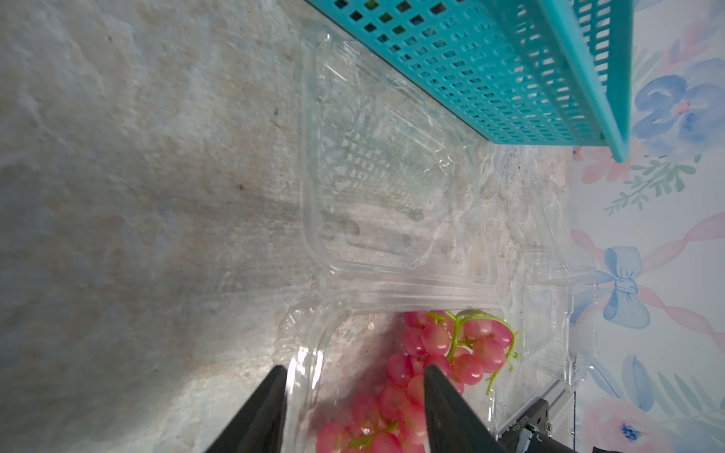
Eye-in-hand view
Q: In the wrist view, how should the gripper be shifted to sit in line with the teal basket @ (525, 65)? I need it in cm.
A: Move 9.6 centimeters to the right and 10.2 centimeters up.
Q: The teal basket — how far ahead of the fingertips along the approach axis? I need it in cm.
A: Looks like 10.7 centimeters.
